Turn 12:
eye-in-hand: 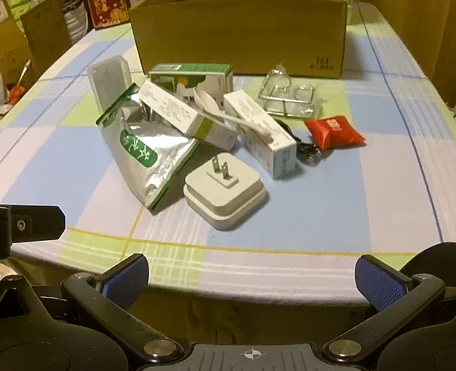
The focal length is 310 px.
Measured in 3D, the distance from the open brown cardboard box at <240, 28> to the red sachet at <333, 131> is 0.220 m.
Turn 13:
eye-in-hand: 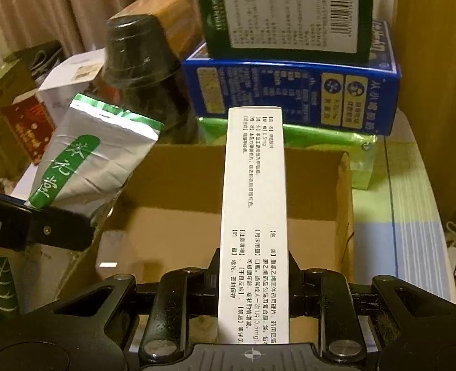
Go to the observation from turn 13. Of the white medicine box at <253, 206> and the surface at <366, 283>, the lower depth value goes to the white medicine box at <253, 206>.
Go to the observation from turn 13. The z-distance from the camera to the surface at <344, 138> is 0.392 m.
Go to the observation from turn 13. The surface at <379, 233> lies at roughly 0.387 m from the camera.
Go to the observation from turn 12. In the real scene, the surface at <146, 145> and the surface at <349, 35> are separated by 0.501 m, point to point.
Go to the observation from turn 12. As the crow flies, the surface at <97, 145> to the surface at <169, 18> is 0.220 m.
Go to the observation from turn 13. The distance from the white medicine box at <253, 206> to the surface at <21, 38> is 2.061 m.
